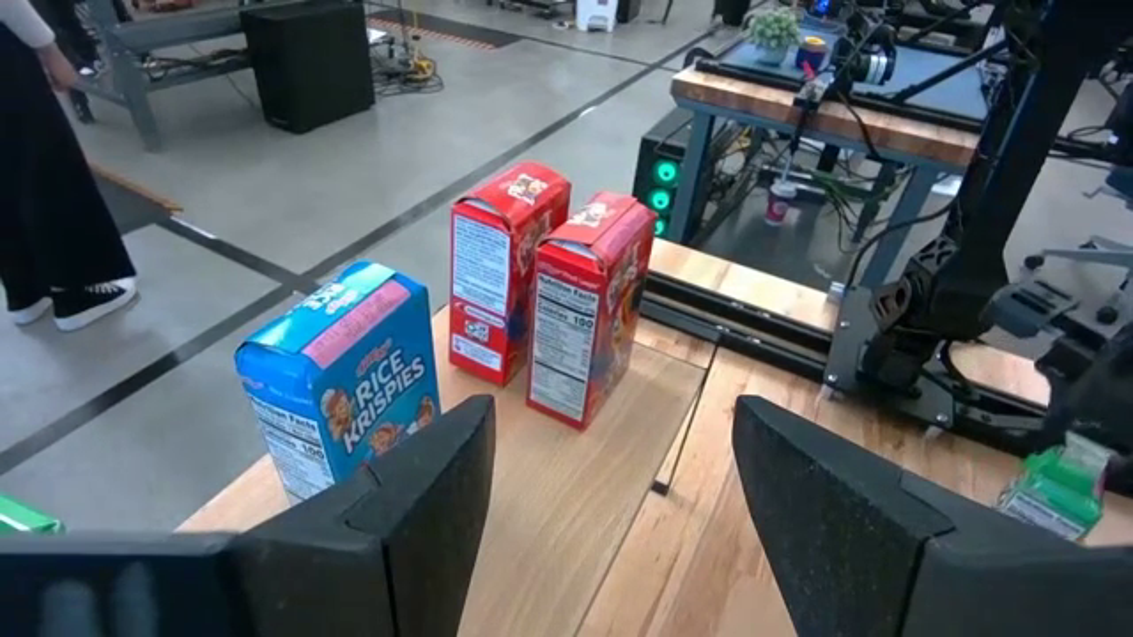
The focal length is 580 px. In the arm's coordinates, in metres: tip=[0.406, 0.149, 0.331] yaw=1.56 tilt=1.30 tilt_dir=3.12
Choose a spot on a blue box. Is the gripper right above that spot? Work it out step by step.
Blue box: at (337, 383)
Where the gripper would land: below the image
Gap right in the image ≈ -0.096 m
Gap up in the image ≈ 0.087 m
Image right, in the arm's axes = (cos(yaw), sin(yaw)) = (cos(1.56), sin(1.56)) = (0.011, 1.000)
Image up, in the arm's axes = (-sin(yaw), cos(yaw)) = (-1.000, 0.011)
Move = gap right × image right + gap up × image up = -0.096 × (0.011, 1.000) + 0.087 × (-1.000, 0.011) = (-0.088, -0.095) m
New position = tip + move = (0.406, 0.149) + (-0.088, -0.095) = (0.318, 0.054) m
Distance to move = √((-0.088)² + (-0.095)²) = 0.129 m
Lined up (within 0.02 m)? 0.129 ≥ 0.02, so no
